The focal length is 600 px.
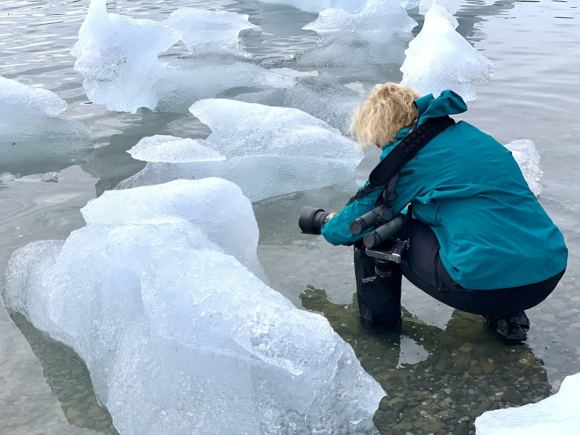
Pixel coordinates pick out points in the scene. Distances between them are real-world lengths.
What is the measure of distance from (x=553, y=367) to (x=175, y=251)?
5.41ft

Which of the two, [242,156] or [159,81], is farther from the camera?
[159,81]

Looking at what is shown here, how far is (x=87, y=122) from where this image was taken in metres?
6.06

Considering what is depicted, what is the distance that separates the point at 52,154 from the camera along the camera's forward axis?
5.32 metres

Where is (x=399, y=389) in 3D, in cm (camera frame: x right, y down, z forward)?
(45, 70, 243)

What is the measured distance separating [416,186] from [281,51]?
6.72 m

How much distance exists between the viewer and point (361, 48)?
8453 millimetres

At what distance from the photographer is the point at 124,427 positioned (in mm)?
2152

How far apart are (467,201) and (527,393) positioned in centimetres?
81

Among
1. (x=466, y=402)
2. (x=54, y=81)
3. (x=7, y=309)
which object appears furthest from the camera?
(x=54, y=81)

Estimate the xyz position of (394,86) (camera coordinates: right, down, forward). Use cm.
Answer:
(45, -57, 258)

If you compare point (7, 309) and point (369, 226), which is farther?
point (7, 309)

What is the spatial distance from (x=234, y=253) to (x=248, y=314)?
102 centimetres

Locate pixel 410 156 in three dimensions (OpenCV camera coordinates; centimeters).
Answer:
(48, -24, 236)

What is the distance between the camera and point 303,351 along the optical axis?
204cm

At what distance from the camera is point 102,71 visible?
5742mm

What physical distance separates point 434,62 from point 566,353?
3987 mm

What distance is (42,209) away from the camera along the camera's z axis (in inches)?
169

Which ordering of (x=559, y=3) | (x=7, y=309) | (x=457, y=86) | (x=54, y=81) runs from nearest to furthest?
1. (x=7, y=309)
2. (x=457, y=86)
3. (x=54, y=81)
4. (x=559, y=3)

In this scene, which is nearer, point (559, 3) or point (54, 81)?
point (54, 81)

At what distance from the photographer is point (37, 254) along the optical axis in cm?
324

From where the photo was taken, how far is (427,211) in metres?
2.40

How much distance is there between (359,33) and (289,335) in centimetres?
776
